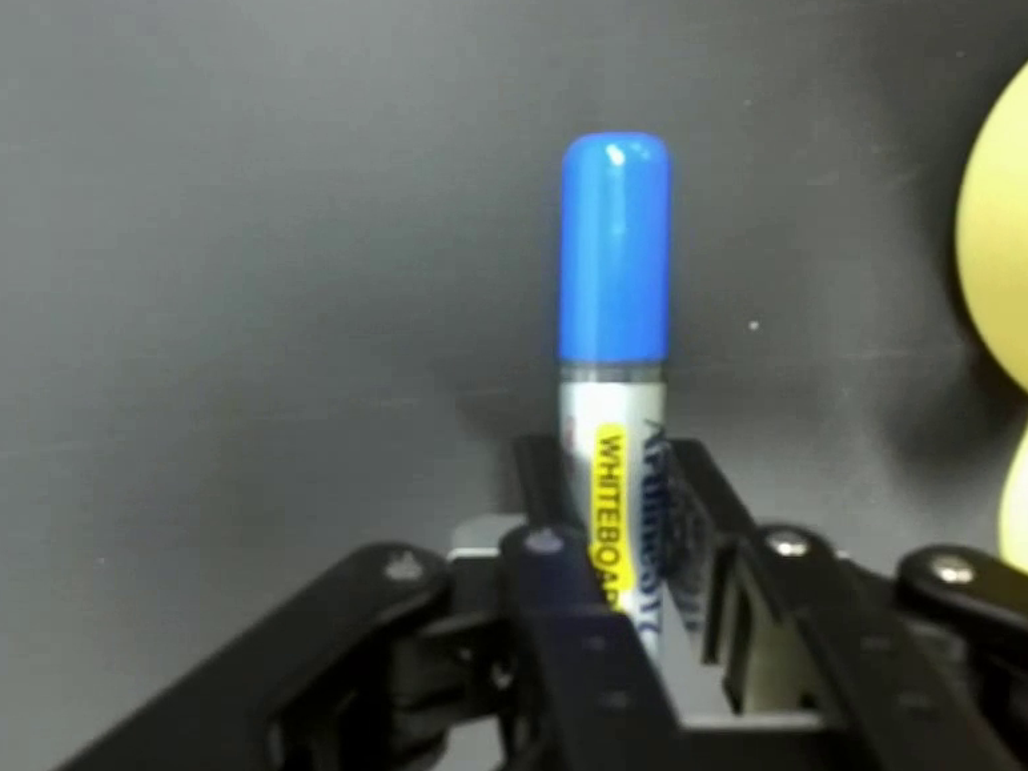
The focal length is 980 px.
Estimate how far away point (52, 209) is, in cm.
19.3
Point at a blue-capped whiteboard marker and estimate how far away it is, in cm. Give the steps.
Position in the image: (614, 258)
Edge pixels: (561, 392), (664, 393)
Apparent size = √((664 − 561)² + (393 − 392)²) = 103 px
True size ≈ 1.7 cm
Distance = focal length × true size ÷ apparent size = 980 × 1.7 ÷ 103 = 16.2 cm
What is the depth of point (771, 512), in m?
0.202
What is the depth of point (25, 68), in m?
0.189
